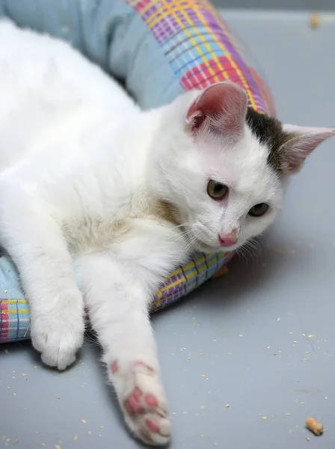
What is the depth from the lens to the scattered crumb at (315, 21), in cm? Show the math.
Edges: (314, 12), (314, 29)
True span across the line of sight ≈ 2.1 cm
Apparent span = 29 − 12 = 17 px
Focal length ≈ 760 px
Distance from the camera = focal length × true span / apparent span = 760 × 2.1 / 17 = 93.9 cm
